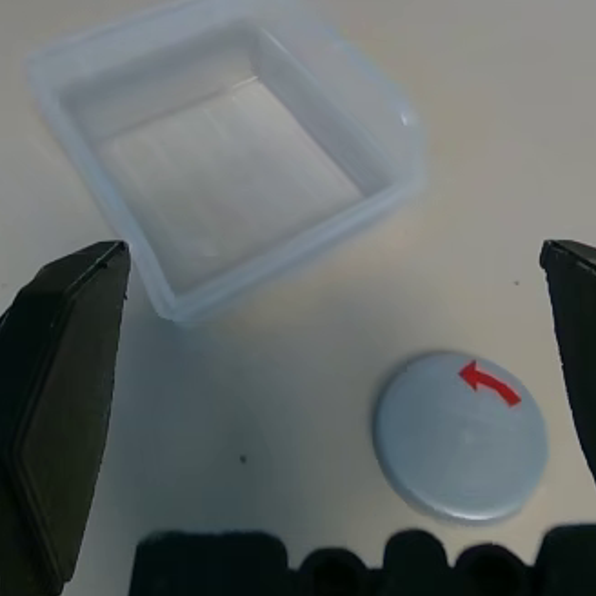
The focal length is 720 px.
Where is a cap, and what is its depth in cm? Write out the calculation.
Pixel: (462, 440)
Edge pixels: (373, 409), (543, 465)
Apparent size = √((543 - 373)² + (465 - 409)²) = 179 px
Actual size ≈ 5.4 cm
Depth = focal length × actual size / apparent size = 720 × 5.4 / 179 = 21.7 cm
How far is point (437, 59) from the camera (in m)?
0.328
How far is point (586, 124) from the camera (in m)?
0.304
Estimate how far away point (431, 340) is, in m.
0.244
